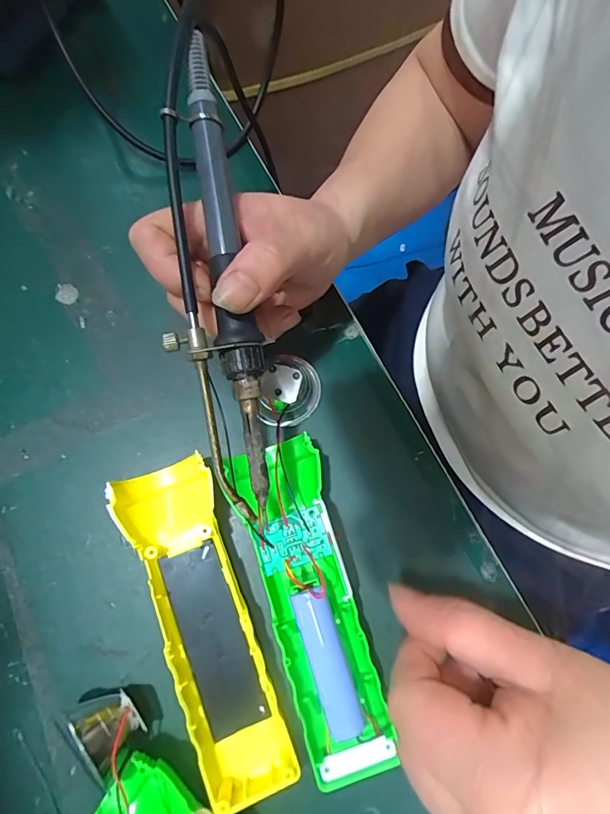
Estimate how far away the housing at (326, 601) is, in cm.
22.7
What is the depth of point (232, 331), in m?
0.171
